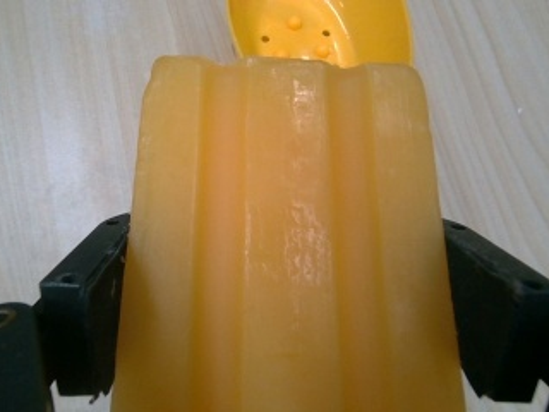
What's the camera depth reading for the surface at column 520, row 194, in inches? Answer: 8.5
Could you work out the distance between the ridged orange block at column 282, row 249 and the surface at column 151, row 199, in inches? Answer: 1.1
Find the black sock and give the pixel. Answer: Not visible
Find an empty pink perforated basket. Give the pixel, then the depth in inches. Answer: Not visible
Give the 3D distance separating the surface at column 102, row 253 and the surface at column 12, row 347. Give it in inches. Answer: 0.9
